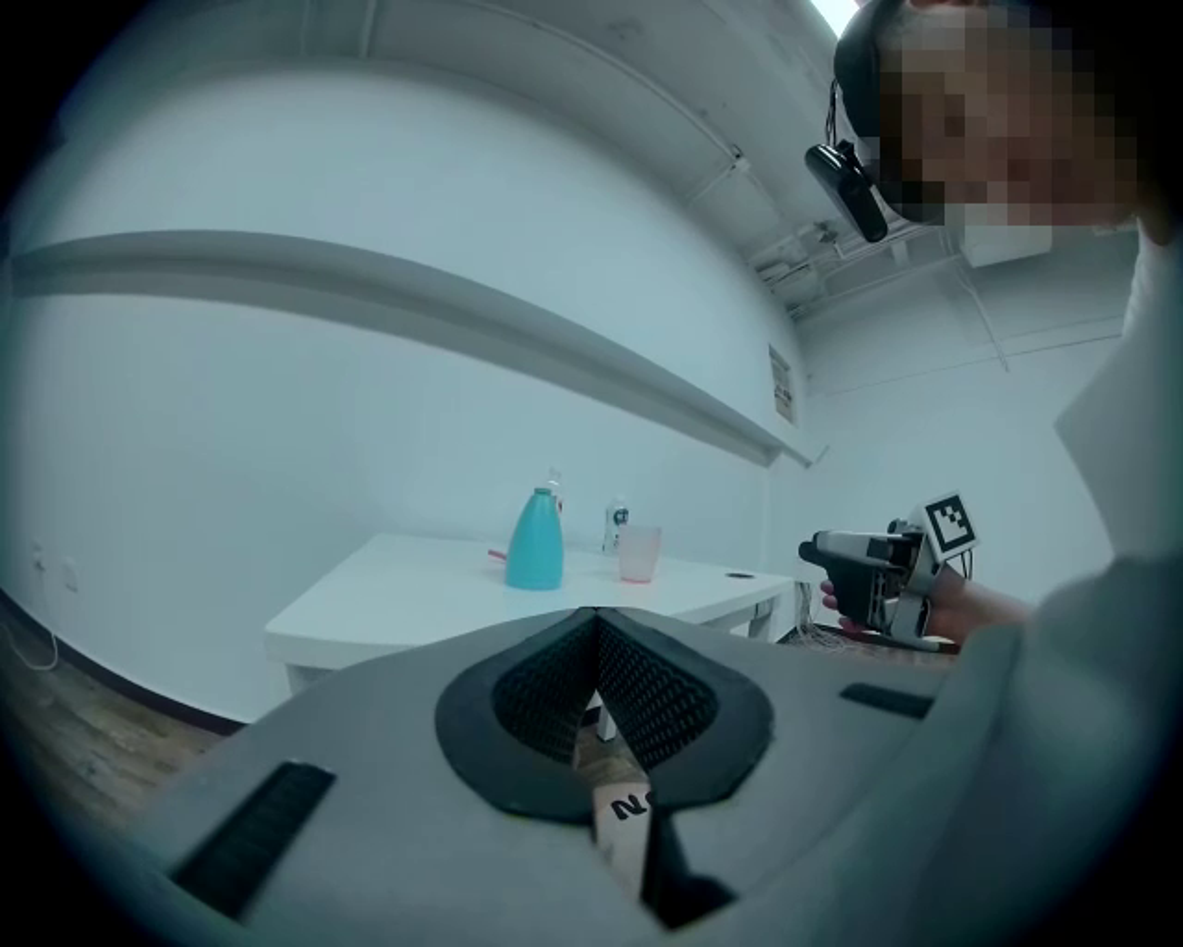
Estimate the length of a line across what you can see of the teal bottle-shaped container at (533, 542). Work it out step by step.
Actual size ≈ 6.6 cm
Opposite edges: (512, 538), (561, 538)
Size in the image = 561 - 512 = 49 px
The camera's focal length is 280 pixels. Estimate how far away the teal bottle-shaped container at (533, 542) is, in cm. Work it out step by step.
Distance from the camera = focal length · actual size / size in the image = 280 · 6.6 / 49 = 37.7 cm
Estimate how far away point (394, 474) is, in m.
0.690
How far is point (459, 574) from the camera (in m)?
0.388
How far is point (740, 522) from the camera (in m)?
1.584
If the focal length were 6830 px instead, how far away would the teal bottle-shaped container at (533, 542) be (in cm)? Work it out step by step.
Distance from the camera = focal length · actual size / size in the image = 6830 · 6.6 / 49 = 920.0 cm
